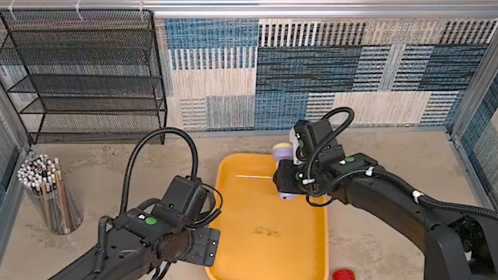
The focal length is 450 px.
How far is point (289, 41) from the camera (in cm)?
105.5
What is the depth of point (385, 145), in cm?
119.6
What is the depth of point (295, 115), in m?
1.24
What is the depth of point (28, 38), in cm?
102.7
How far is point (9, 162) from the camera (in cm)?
117.7
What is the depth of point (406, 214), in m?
0.60
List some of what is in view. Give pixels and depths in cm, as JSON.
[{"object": "black mesh shelf rack", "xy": [75, 77], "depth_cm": 111.4}]
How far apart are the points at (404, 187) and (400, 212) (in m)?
0.04
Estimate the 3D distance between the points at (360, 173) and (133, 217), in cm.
34.5
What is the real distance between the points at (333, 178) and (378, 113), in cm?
60.2
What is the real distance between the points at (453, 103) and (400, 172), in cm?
25.6
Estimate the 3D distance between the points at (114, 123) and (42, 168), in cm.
36.3
